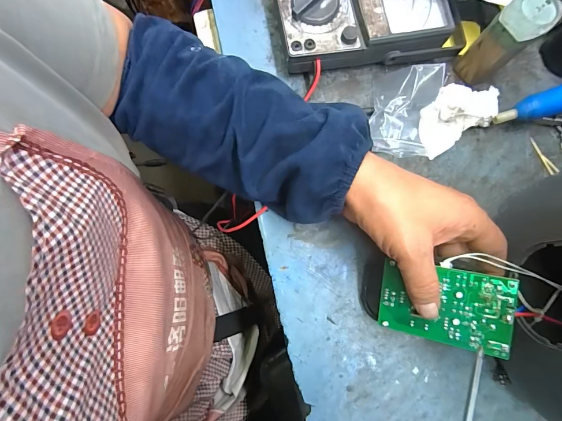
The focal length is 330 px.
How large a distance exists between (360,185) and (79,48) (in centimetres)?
23.1

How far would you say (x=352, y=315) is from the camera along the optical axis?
311 mm

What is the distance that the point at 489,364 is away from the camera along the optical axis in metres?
0.303

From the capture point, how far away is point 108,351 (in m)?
0.240

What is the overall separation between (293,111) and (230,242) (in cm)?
33.7

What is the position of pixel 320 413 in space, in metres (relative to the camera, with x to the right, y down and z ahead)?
(0.036, 0.184, 0.296)

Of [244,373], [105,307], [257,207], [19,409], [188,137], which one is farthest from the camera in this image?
[244,373]

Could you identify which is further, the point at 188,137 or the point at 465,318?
the point at 188,137

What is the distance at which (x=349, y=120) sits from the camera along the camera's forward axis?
9.27 inches

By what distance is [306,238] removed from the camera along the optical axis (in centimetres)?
32.2

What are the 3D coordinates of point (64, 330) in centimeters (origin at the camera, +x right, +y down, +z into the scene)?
(-13.3, 7.3, 20.2)

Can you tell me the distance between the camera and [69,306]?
20.3cm

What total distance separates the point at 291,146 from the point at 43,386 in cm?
21.5

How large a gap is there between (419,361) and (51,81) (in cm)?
37.9

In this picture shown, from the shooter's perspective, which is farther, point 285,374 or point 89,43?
point 285,374

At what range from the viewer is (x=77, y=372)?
0.673ft

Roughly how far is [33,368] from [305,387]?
0.696ft

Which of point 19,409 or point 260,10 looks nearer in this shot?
point 19,409

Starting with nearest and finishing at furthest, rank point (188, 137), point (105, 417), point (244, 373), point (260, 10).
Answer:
point (105, 417) < point (188, 137) < point (260, 10) < point (244, 373)

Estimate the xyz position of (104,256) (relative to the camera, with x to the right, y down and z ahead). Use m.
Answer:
(-0.124, 0.032, 0.231)

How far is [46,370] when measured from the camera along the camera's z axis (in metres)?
0.184

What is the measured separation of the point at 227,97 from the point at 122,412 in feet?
0.804

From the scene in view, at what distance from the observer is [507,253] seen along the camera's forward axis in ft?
0.843
